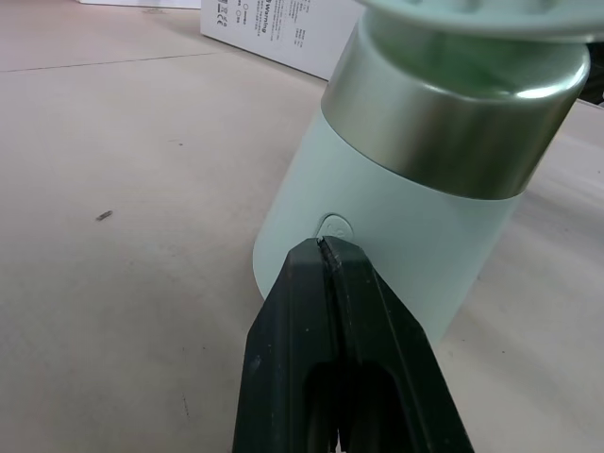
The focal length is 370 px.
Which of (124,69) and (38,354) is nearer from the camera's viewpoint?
(38,354)

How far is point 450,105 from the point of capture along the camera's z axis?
80 mm

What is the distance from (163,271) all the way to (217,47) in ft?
0.972

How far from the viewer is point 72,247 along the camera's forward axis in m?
0.129

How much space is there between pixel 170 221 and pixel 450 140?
0.112 m

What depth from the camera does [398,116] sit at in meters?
0.086

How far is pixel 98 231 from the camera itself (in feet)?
0.454

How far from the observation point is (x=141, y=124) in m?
0.211

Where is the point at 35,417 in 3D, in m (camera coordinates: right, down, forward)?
(-0.063, 0.046, 0.086)

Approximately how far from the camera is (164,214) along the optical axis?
0.506 feet

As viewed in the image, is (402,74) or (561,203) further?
(561,203)

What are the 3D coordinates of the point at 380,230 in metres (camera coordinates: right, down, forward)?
(0.020, 0.002, 0.097)

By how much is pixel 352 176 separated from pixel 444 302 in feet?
0.170

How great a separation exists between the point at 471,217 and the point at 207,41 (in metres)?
0.351

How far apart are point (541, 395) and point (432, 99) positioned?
0.348 feet

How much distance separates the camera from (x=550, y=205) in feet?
0.793

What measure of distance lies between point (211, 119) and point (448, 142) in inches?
7.14

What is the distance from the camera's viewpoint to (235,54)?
0.352 m

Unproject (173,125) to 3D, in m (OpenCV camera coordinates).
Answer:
(-0.076, -0.058, 0.217)

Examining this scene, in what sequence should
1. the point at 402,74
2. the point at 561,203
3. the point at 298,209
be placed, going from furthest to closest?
the point at 561,203 → the point at 298,209 → the point at 402,74

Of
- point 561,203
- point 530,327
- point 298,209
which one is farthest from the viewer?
point 561,203

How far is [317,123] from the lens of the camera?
0.108 meters

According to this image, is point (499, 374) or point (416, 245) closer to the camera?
point (416, 245)
